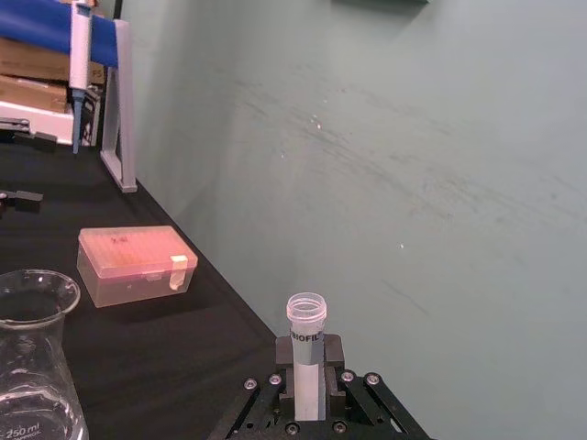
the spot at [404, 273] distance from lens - 70 cm
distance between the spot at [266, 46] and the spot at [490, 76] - 57 cm
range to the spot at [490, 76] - 58 cm
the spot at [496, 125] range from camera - 58 cm
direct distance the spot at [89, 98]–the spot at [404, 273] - 143 cm
